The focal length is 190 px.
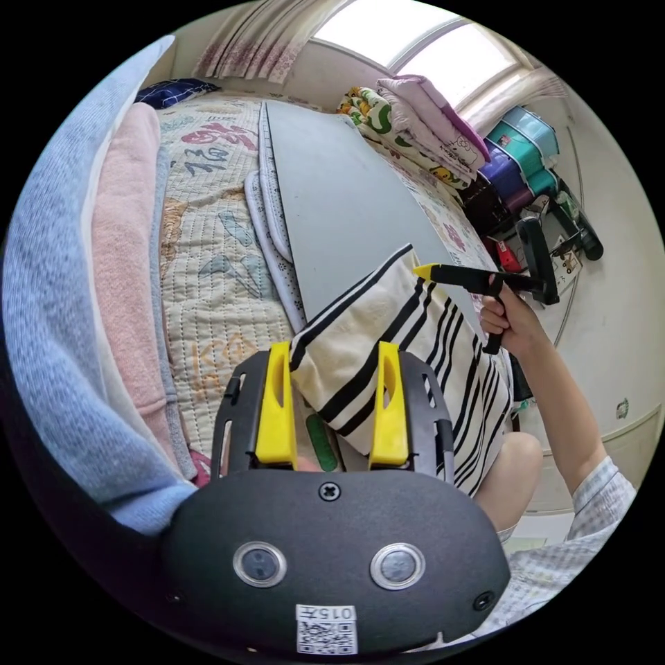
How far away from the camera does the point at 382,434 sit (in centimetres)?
6.8

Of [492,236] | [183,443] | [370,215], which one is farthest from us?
[492,236]

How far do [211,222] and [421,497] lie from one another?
33.9cm

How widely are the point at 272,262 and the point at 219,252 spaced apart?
72 millimetres

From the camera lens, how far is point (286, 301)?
225mm

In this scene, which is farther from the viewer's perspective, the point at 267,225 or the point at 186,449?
the point at 267,225

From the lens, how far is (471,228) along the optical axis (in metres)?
1.05

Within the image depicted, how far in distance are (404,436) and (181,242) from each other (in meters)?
0.31

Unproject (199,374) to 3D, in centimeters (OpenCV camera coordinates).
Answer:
(-13.4, 3.5, 16.4)

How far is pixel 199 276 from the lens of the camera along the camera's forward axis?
0.19m

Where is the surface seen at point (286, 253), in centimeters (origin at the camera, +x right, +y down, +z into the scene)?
(-6.2, -11.1, 23.6)

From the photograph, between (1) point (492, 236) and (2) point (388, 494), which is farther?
(1) point (492, 236)

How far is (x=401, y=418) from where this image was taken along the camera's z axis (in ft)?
0.24

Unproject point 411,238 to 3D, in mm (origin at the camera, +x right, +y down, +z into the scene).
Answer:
(187, -240, 409)

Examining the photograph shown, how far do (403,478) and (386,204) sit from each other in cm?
54.5

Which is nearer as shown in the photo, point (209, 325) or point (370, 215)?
point (209, 325)

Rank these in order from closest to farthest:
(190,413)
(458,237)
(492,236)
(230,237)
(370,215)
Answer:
(190,413) → (230,237) → (370,215) → (458,237) → (492,236)

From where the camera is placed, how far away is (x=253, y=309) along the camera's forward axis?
8.28 inches

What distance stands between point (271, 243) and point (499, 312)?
0.34m

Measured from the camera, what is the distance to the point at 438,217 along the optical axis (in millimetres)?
657

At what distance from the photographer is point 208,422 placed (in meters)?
0.16

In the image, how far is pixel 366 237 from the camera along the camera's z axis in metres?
0.32

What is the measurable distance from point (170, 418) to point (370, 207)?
489 millimetres
